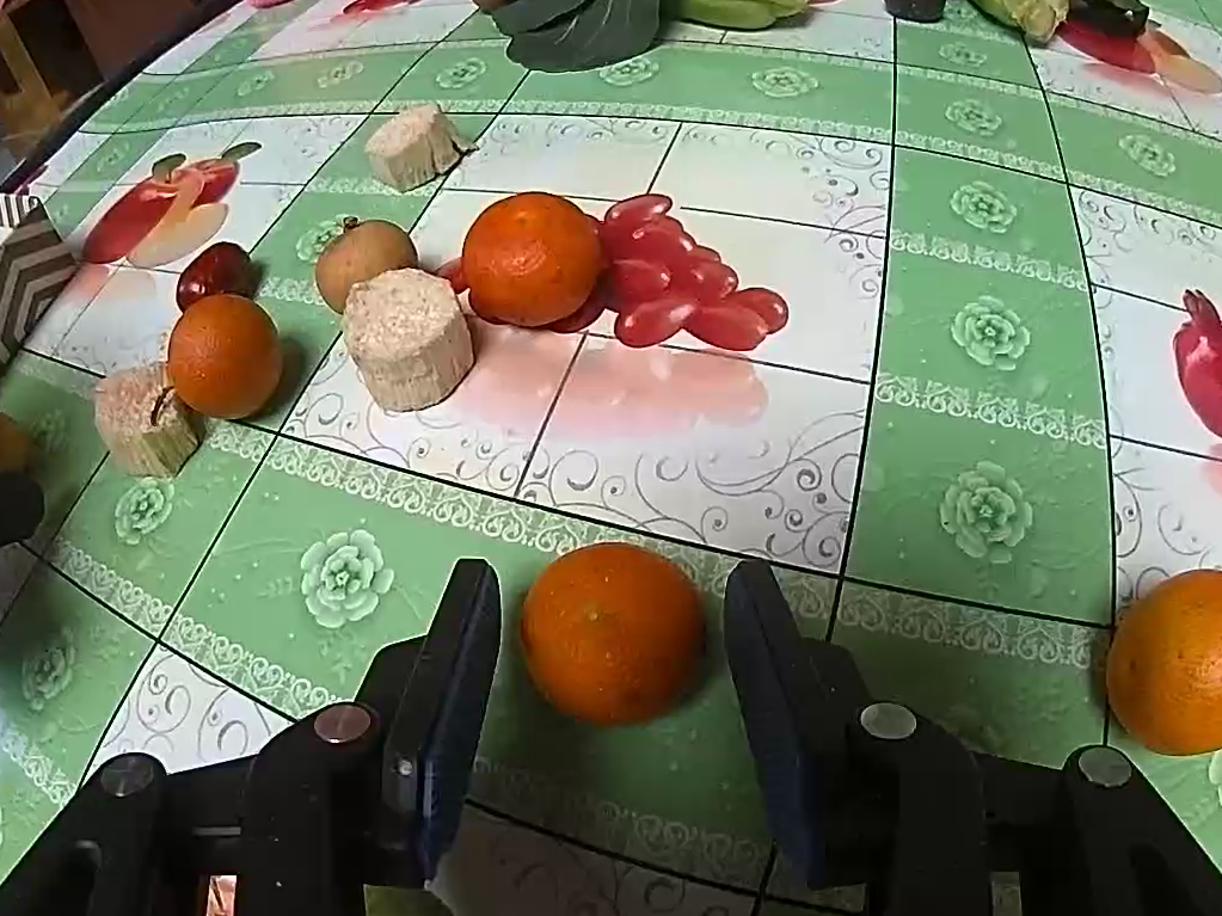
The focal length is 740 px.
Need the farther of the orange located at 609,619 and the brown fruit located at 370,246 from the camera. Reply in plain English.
Of the orange located at 609,619 and the brown fruit located at 370,246, the more remote from the camera is the brown fruit.

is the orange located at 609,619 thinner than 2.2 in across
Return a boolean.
true

